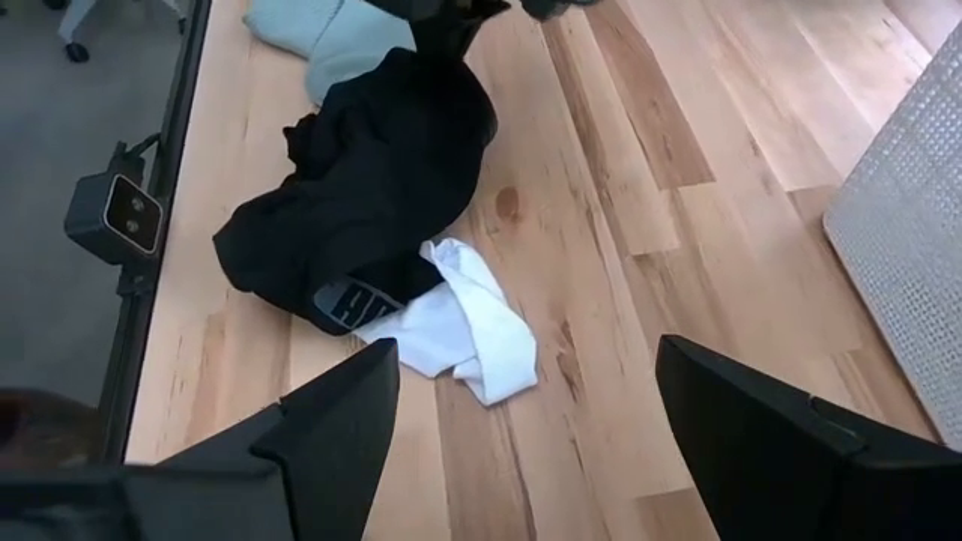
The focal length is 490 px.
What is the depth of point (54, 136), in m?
1.66
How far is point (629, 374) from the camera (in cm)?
29.4
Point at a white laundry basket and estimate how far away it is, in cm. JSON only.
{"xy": [893, 217], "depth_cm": 26.8}
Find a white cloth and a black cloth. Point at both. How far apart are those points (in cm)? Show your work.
White cloth: at (459, 329), depth ≈ 29.3 cm
Black cloth: at (319, 241), depth ≈ 28.0 cm
Gap in the image plane ≈ 9.5 cm
Depth gap = 29.3 − 28.0 = 1.3 cm
Total distance = √(gap in the image plane² + depth gap²) = √(9.5² + 1.3²) = 9.6 cm
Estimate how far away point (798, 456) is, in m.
0.07
